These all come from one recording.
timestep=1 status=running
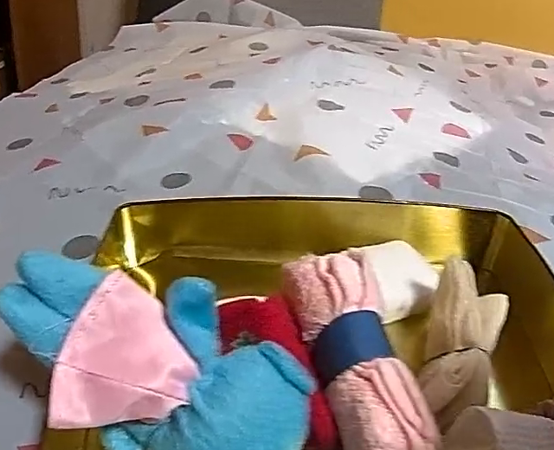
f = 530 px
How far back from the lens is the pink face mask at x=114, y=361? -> 0.21 m
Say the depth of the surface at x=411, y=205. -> 0.36 m
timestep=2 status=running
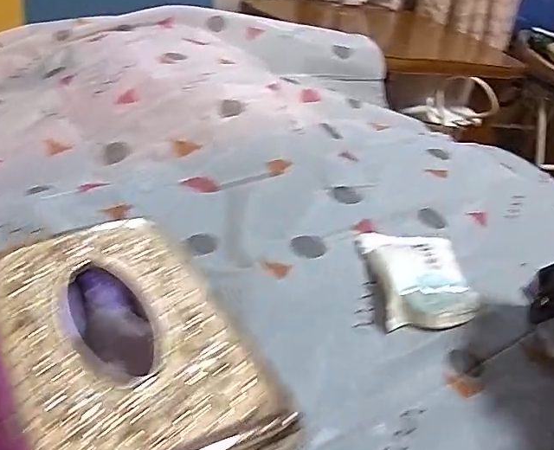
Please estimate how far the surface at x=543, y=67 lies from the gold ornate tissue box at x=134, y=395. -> 1.74 m
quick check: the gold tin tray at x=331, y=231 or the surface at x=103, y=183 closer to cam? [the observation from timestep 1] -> the gold tin tray at x=331, y=231
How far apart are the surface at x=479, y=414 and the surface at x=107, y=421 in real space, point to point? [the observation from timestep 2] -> 0.26 m
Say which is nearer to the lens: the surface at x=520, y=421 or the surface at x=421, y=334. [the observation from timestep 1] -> the surface at x=520, y=421
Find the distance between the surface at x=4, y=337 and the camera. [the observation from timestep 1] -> 0.31 m
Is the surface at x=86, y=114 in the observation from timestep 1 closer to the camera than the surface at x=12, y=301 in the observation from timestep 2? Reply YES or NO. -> NO
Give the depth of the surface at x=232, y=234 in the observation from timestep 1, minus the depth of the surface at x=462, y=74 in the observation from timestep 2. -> -0.72 m
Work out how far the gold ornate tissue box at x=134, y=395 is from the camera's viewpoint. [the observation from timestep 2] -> 0.20 m
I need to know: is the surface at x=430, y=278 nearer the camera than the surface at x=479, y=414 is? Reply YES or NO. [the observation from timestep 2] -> NO
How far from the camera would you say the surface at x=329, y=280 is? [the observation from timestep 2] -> 0.44 m
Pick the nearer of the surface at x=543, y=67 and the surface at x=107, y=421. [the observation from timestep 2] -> the surface at x=107, y=421
